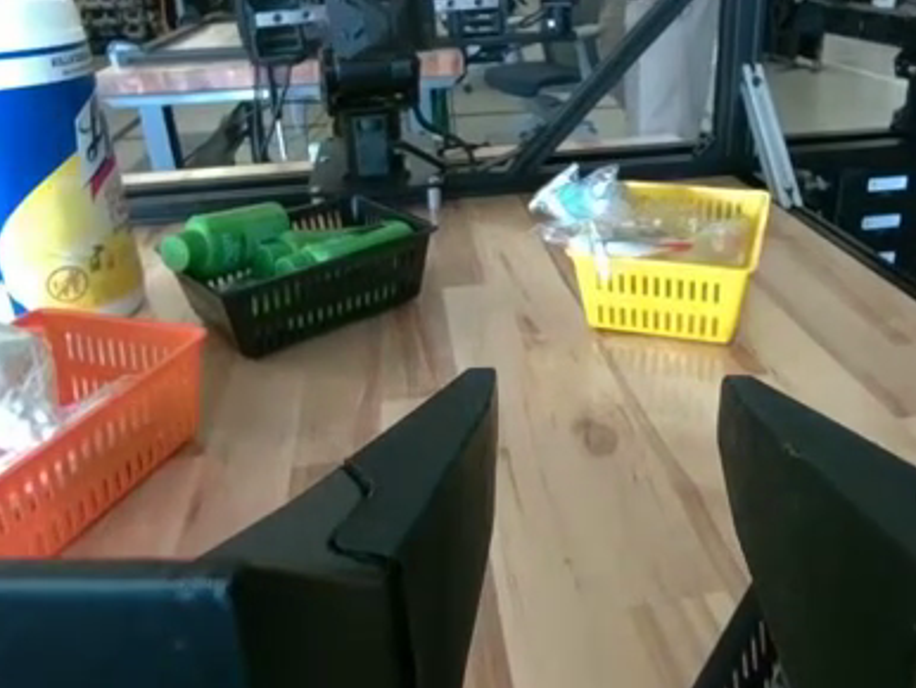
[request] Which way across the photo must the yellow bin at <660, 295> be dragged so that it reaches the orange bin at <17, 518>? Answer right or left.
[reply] Left.
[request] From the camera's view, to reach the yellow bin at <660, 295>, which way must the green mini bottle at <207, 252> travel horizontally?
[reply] Right.
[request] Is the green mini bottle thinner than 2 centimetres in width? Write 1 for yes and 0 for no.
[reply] 0
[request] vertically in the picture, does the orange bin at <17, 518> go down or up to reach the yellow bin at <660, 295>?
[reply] Up.
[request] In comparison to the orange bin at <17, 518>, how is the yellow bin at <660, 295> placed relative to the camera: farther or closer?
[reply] Farther.
